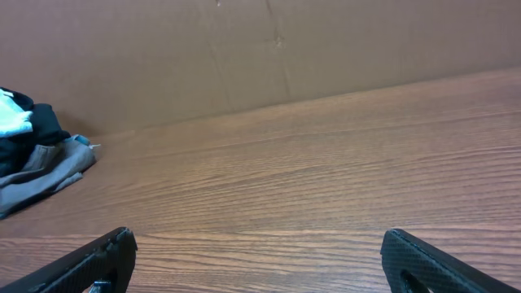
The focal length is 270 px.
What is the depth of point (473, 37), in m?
0.499
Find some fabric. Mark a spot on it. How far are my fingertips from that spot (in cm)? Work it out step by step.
Where the fingertips would meet: pixel (257, 242), depth ≈ 9.5 cm
Fabric: pixel (57, 163), depth ≈ 57.4 cm
Ahead = object depth - fingertip depth = 57.4 - 9.5 = 47.9 cm
Right of the fingertips ≈ -44.0 cm
Down from the fingertips ≈ 0.4 cm
Straight-line distance = sqrt(ahead^2 + right^2 + down^2) = sqrt(47.9^2 + (-44.0)^2 + 0.4^2) = 65.0 cm
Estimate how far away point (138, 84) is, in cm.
66.9
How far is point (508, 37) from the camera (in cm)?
49.0
